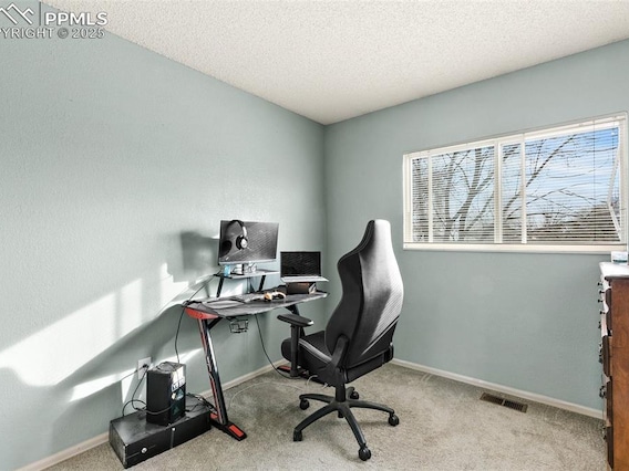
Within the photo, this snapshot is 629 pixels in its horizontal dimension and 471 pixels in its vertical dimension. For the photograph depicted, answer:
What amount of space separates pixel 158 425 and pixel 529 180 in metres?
3.22

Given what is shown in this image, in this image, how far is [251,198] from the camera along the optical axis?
3.04 metres

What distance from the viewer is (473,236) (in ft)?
9.37

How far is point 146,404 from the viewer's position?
2099 millimetres

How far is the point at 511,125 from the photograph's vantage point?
259cm

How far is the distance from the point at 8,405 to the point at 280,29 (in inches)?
106

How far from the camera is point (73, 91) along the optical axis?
6.57ft

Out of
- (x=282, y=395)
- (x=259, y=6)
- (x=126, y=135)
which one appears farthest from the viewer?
(x=282, y=395)

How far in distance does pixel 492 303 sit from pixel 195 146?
2.80 metres

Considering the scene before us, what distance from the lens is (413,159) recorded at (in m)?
3.23

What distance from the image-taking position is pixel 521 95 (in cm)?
254

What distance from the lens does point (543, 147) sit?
98.3 inches

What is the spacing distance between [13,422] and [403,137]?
3.54 m

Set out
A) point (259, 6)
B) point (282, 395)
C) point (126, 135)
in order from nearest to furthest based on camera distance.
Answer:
point (259, 6)
point (126, 135)
point (282, 395)

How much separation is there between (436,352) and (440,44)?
2.59 metres

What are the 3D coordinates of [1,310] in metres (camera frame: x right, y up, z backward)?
(-1.66, -0.40, -1.74)

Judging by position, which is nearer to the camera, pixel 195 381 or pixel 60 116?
pixel 60 116

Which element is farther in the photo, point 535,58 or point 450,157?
point 450,157

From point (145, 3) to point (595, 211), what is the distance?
330 cm

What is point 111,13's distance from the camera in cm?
198

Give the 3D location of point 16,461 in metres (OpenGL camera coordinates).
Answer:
(-1.61, -1.22, -1.76)

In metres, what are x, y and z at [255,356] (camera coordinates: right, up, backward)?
(-0.56, -1.15, -3.05)

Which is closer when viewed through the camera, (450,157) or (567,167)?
(567,167)
